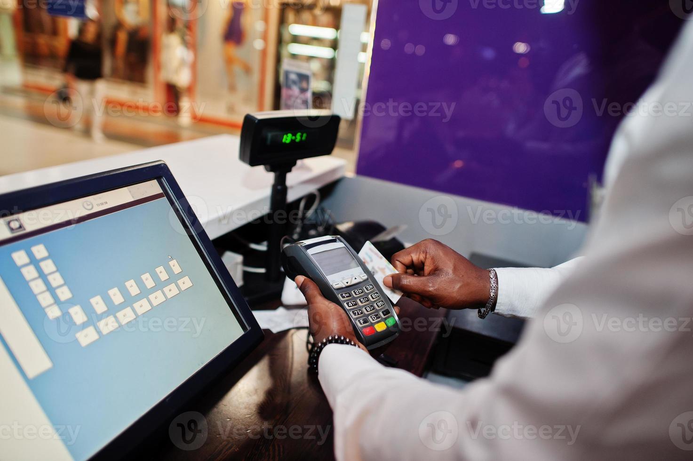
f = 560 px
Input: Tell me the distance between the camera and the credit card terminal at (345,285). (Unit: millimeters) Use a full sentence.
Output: Along the camera's viewing axis, the credit card terminal at (345,285) is 693 millimeters out.
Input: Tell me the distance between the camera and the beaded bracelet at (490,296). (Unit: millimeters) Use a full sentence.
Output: Along the camera's viewing axis, the beaded bracelet at (490,296) is 771 millimeters out.
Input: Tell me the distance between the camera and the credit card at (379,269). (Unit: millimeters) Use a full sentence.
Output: Along the camera's viewing axis, the credit card at (379,269) is 762 millimeters out.
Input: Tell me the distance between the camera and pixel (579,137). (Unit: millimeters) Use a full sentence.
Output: Along the camera's viewing axis, pixel (579,137) is 1133 millimeters out.
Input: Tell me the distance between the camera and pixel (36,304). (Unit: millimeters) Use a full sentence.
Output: Along the camera's viewing axis, pixel (36,304) is 490 millimeters out.
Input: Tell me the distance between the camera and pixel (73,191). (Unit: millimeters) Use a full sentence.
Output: Along the camera's viewing axis, pixel (73,191) is 538 millimeters out.
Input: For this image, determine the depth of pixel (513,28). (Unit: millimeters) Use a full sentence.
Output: The depth of pixel (513,28) is 1119 millimeters.
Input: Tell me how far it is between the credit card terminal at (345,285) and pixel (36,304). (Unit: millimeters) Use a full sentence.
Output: The credit card terminal at (345,285) and pixel (36,304) sit about 337 millimeters from each other.
